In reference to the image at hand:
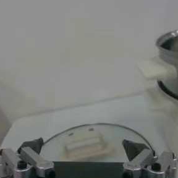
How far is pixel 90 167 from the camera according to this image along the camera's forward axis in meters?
0.161

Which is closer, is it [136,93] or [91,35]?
[91,35]

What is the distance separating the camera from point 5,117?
0.704 metres

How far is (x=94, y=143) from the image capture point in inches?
16.64

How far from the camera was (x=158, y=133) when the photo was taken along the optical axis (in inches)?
19.19

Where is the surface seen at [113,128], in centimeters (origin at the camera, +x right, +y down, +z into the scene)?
(6.3, 10.5, 53.7)

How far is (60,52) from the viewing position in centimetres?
62.6

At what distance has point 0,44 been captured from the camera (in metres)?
0.610

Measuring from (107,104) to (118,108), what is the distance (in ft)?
0.171

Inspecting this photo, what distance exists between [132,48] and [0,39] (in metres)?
0.403

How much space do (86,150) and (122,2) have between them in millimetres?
412

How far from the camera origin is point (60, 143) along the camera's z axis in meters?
0.514

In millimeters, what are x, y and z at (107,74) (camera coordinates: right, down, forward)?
(57, -46, 657)

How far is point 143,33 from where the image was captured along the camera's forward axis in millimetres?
611

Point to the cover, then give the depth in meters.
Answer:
(87,144), 0.424 meters

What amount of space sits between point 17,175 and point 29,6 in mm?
539

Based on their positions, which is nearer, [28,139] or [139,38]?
[28,139]
